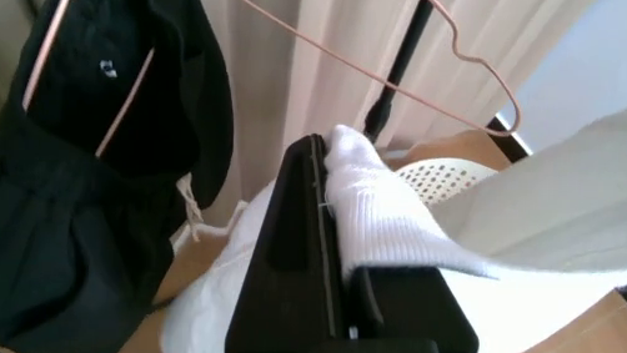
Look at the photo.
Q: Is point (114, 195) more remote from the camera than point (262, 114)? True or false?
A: False
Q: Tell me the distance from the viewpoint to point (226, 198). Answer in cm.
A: Somewhere near 125.8cm.
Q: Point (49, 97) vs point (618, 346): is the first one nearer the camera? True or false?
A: True
